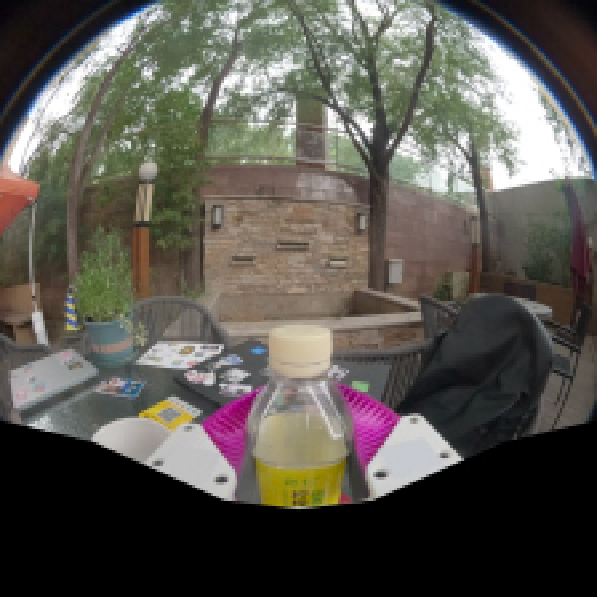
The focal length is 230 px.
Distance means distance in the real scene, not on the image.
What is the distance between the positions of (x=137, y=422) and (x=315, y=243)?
11.081 feet

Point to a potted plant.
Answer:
(105, 289)

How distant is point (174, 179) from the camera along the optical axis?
2.226 meters

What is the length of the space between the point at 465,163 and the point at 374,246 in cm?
343.7

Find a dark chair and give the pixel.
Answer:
[489, 369]

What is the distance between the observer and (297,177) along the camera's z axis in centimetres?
314.1

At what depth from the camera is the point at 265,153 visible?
290.3 centimetres

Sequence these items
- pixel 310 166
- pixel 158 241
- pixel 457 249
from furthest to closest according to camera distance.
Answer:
1. pixel 457 249
2. pixel 310 166
3. pixel 158 241

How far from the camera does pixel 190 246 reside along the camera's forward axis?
260.2 centimetres

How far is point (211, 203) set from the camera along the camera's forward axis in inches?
110.69

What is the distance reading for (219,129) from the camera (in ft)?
8.462

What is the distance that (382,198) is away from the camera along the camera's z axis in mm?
3523

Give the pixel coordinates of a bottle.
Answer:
[299,419]

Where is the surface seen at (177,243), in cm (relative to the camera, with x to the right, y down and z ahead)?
(-146.9, -63.8, 246.2)

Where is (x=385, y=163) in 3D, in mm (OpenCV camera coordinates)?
(1441, -2256, 3280)

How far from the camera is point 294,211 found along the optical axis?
3215mm

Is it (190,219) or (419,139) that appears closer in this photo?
(190,219)

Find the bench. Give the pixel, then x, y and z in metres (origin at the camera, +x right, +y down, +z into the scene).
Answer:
[374, 329], at (0.596, 0.255, 1.789)

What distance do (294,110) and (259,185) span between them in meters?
1.501

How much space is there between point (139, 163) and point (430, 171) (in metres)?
5.078
